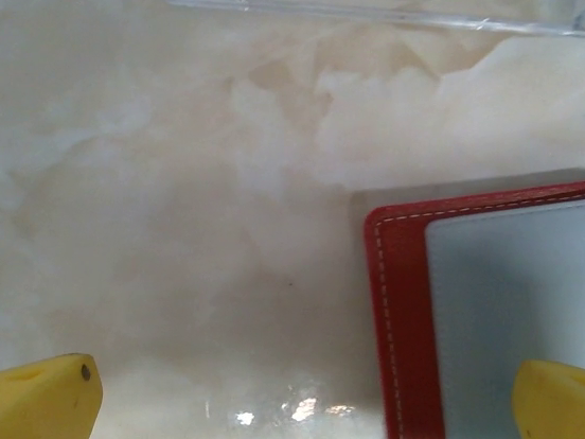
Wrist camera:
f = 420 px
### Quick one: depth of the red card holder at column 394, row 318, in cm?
10.5 cm

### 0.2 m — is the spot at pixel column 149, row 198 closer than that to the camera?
yes

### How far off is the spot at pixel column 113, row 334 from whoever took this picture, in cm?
11.4 cm

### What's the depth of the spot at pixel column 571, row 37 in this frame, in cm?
9.9 cm

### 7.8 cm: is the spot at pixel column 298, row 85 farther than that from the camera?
yes

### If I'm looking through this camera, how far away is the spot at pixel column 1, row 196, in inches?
4.5 in

